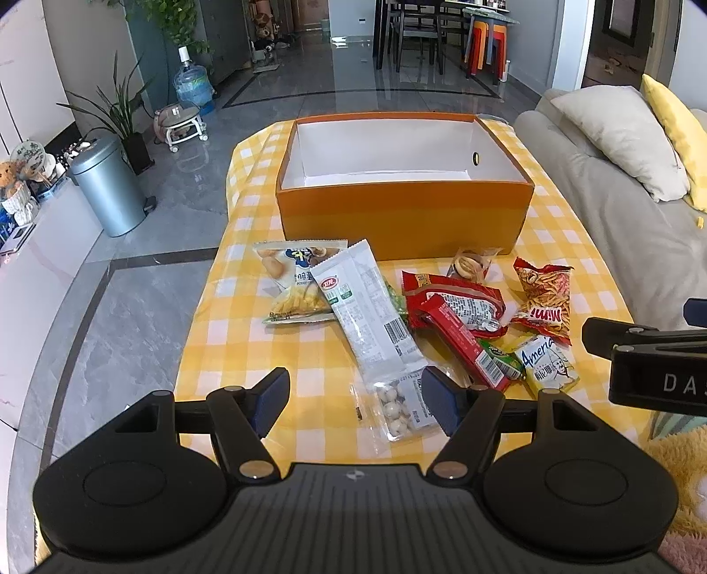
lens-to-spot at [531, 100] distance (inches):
79.9
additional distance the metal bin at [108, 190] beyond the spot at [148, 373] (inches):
9.3
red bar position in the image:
[464, 340]
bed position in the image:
No bed in this image.
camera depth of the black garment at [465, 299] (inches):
Not in the image.
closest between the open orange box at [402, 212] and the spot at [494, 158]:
open orange box at [402, 212]
